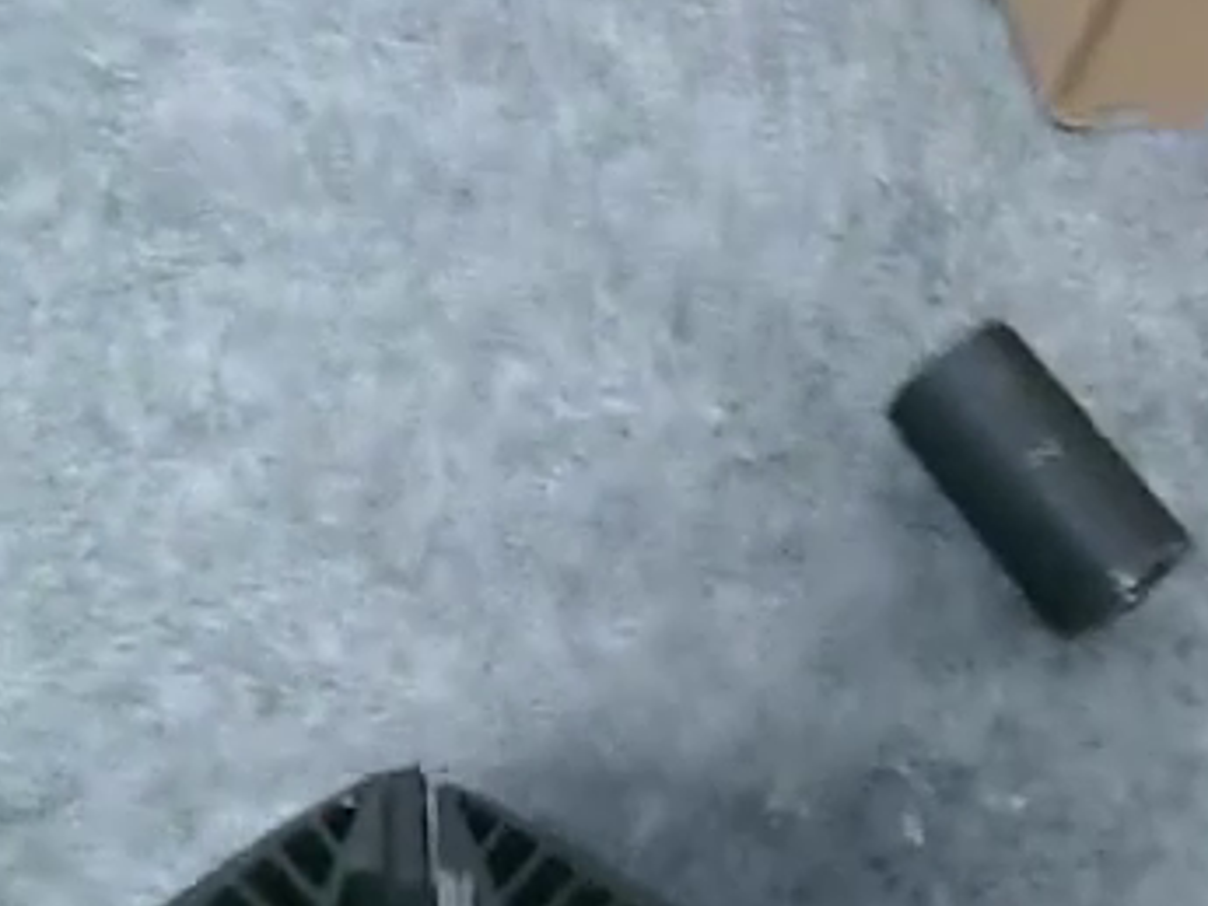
The span of the loose black sleeve along its longest direction is 36 millimeters.
The loose black sleeve is roughly 18 millimeters across.
From the viewpoint of this photo, the loose black sleeve is 176 millimeters away.
